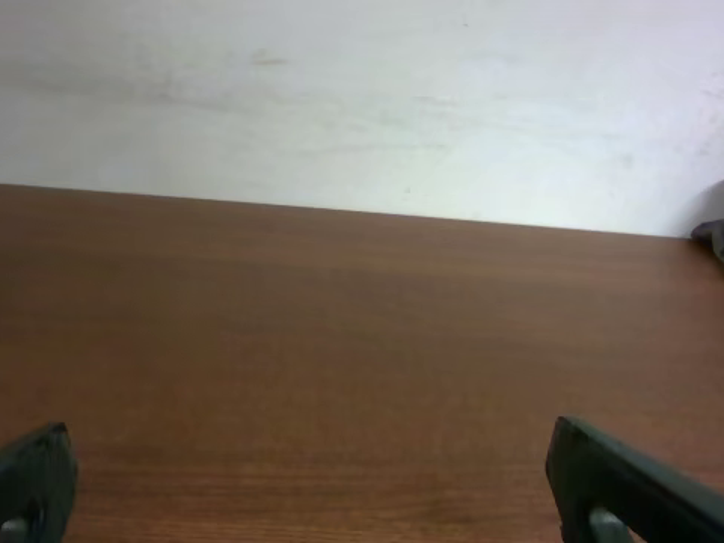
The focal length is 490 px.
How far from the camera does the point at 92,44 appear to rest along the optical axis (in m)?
0.506

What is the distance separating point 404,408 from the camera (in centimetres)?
34.6

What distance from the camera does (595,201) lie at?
666 millimetres

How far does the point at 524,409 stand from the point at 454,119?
1.181 feet

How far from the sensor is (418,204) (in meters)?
0.645

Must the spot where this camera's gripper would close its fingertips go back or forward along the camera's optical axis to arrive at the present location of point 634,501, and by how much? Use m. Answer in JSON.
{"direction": "back", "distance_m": 0.020}

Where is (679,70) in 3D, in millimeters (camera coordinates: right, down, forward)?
(358, -229, 588)

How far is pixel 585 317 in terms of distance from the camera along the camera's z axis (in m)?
0.491

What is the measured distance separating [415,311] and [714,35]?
46.3cm

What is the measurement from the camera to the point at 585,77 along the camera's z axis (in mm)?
582

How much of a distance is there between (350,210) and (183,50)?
0.271 meters

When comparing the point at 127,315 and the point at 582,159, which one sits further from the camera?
the point at 582,159

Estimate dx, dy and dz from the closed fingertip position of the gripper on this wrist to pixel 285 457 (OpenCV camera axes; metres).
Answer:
(-0.036, 0.079, 0.197)

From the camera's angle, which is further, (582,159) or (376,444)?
(582,159)

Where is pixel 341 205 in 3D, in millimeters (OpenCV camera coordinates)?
(-28, -85, 636)

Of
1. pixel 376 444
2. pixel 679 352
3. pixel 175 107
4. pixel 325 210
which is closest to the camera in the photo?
pixel 376 444

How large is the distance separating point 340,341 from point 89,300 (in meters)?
0.214

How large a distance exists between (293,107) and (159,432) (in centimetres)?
40.1

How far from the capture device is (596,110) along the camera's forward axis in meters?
0.603

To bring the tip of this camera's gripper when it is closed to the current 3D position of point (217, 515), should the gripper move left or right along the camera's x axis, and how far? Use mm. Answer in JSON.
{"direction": "left", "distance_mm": 67}

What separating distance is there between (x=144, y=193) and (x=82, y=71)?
0.503 ft

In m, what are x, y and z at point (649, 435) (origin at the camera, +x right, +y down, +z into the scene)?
(0.200, 0.115, 0.361)

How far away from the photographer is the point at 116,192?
588mm

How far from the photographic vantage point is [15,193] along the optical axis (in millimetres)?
548

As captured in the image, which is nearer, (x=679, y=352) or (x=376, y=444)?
(x=376, y=444)

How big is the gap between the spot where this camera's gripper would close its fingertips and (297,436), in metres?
0.226

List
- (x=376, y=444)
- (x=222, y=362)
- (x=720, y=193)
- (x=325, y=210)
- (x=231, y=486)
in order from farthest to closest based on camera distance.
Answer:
(x=720, y=193), (x=325, y=210), (x=222, y=362), (x=376, y=444), (x=231, y=486)
